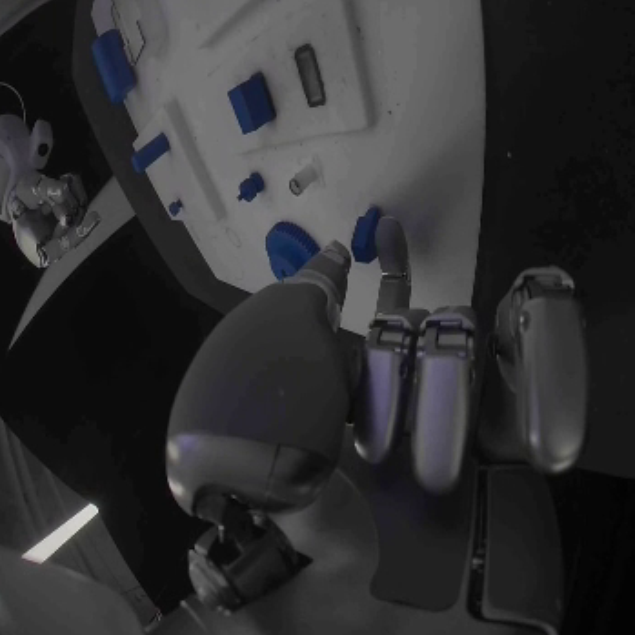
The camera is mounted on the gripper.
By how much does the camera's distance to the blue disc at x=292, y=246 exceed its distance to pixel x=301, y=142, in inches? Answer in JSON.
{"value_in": 2.3}
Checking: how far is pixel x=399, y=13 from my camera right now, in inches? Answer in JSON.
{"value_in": 2.4}
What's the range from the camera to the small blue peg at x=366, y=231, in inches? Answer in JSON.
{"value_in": 5.1}
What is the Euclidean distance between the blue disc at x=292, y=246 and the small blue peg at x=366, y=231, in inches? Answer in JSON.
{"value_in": 3.1}
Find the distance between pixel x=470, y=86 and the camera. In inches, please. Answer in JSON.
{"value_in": 2.6}
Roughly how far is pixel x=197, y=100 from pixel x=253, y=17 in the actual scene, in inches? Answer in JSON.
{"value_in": 3.6}
